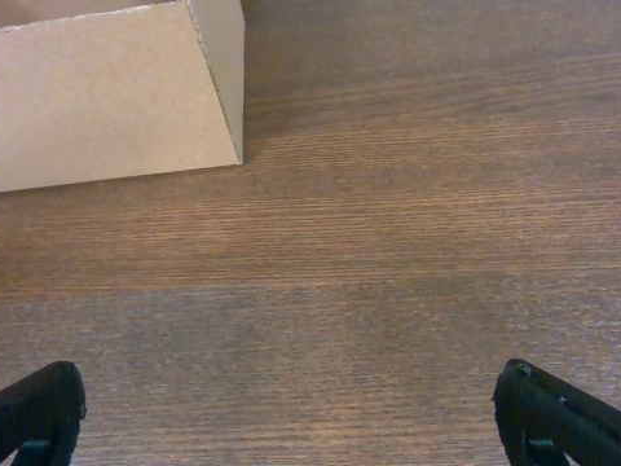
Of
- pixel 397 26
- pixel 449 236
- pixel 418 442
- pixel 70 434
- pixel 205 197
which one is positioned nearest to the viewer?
pixel 70 434

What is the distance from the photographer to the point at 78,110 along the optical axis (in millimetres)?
194

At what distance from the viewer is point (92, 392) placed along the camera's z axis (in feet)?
0.615

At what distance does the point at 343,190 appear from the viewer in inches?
9.02

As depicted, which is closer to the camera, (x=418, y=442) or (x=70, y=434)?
(x=70, y=434)

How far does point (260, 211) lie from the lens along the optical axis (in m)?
0.227

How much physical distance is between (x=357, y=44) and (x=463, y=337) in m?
0.202

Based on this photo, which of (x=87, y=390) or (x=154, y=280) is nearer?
(x=87, y=390)

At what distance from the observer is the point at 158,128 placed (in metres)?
0.209

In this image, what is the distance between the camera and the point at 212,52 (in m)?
0.186

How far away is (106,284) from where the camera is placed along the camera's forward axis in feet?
0.699

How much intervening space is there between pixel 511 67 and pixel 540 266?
0.134 metres

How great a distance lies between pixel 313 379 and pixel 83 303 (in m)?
0.123

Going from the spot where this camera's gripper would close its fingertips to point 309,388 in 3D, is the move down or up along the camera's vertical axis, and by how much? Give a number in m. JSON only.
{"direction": "down", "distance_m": 0.034}

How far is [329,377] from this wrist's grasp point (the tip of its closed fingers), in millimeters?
94

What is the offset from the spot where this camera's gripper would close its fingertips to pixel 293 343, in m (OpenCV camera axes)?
(-0.003, 0.017, 0.097)

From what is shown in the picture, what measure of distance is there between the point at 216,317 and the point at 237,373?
0.029 meters

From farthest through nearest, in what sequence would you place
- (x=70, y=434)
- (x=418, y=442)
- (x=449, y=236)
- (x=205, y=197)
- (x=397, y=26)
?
1. (x=397, y=26)
2. (x=205, y=197)
3. (x=449, y=236)
4. (x=418, y=442)
5. (x=70, y=434)

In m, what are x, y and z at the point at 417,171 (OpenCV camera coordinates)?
(0.058, -0.033, 0.231)

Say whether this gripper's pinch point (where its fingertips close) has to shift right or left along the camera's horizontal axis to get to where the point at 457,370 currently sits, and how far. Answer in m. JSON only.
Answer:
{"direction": "right", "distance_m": 0.067}

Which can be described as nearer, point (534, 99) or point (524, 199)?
point (524, 199)

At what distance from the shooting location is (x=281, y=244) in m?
0.217

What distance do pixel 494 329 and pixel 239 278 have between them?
0.120m

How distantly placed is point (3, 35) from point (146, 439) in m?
0.174

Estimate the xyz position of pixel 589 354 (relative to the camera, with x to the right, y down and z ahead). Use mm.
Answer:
(118, 51, 181)

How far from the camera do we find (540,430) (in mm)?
82

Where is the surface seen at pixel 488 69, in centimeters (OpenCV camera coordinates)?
(11.0, -10.2, 26.4)
